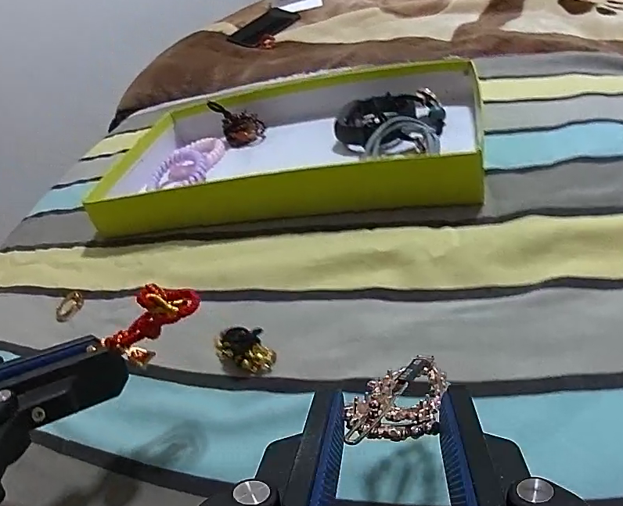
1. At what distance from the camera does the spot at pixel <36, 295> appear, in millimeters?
Around 316 millimeters
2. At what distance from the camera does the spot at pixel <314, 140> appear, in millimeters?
Around 359 millimeters
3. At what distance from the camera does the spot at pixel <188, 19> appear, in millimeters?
Around 1643 millimeters
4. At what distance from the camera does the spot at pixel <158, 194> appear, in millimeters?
Around 299 millimeters
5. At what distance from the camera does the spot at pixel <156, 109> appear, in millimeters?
Around 565 millimeters
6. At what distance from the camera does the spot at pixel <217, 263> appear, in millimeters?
Around 272 millimeters
